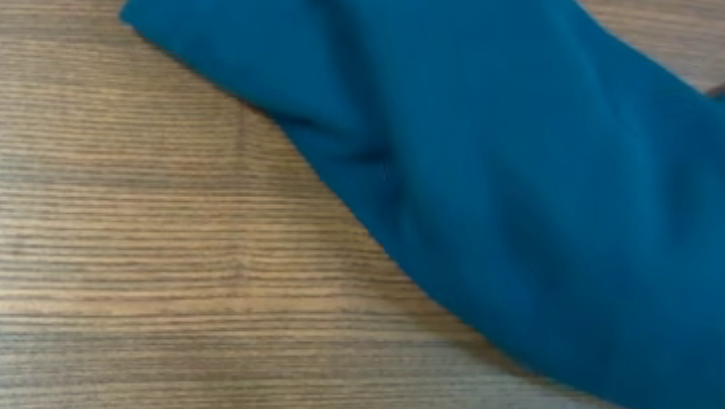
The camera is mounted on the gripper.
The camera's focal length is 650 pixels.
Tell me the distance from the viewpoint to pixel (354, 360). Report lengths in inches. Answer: Approx. 9.4 in.
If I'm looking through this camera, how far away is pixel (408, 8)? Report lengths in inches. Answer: Approx. 9.6 in.
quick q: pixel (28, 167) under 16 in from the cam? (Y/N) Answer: Y.
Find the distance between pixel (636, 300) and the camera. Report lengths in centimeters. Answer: Approx. 26.7 cm.
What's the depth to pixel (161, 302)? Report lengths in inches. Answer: Approx. 8.5 in.
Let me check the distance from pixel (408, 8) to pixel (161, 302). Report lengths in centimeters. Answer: Approx. 13.8 cm.
